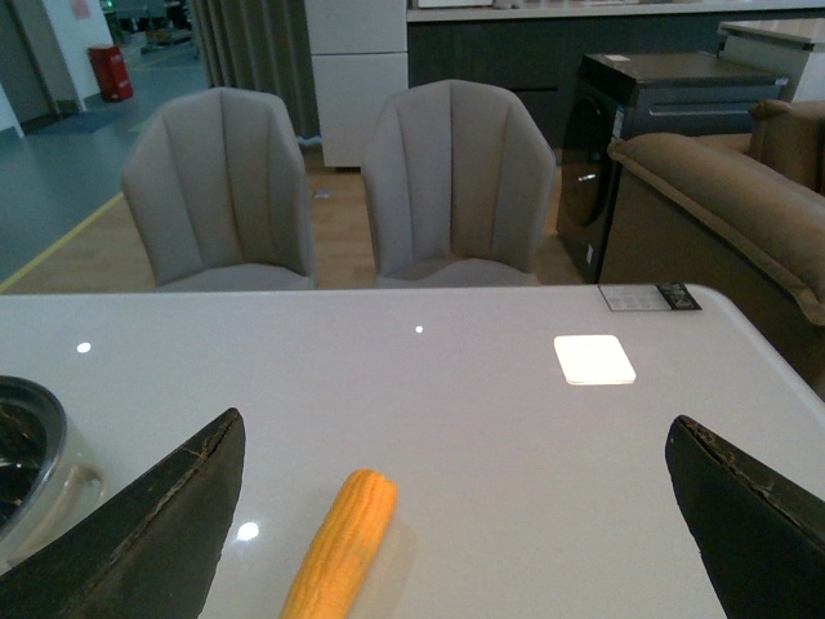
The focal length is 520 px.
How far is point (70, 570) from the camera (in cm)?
6.1
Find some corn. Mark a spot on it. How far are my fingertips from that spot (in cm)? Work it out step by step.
Where the fingertips would meet: at (453, 431), depth ≈ 10.0 cm
Corn: at (342, 548), depth ≈ 38.8 cm
Ahead = object depth - fingertip depth = 38.8 - 10.0 = 28.8 cm
Right of the fingertips ≈ -6.1 cm
Down from the fingertips ≈ 15.4 cm
Distance = √(ahead² + right² + down²) = √(28.8² + (-6.1)² + 15.4²) = 33.2 cm
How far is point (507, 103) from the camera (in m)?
1.16
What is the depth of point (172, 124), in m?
1.19
